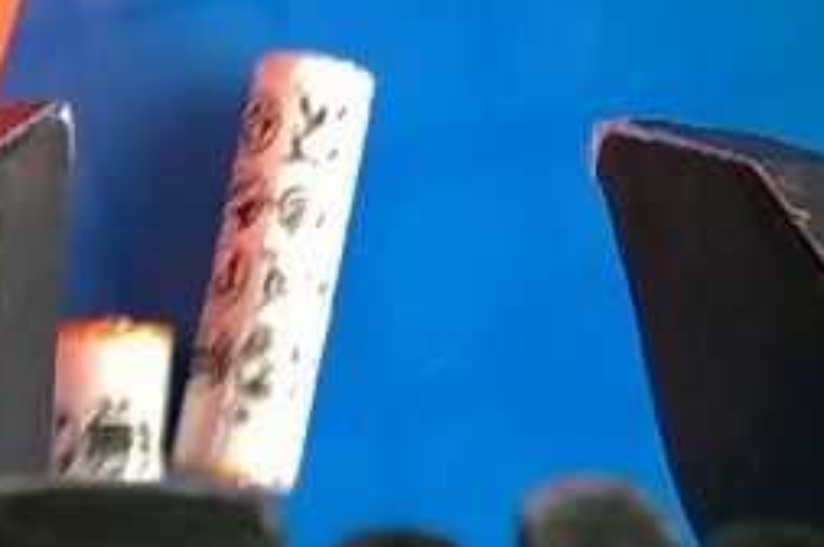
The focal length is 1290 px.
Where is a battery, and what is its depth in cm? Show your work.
Location: (245, 415)
Opposite edges: (216, 256), (337, 281)
Apparent span = √((337 − 216)² + (281 − 256)²) = 124 px
Real span ≈ 1.4 cm
Depth = focal length × real span ÷ apparent span = 1290 × 1.4 ÷ 124 = 14.6 cm
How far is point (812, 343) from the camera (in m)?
0.07
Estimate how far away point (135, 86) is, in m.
0.15
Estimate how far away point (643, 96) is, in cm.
15.1
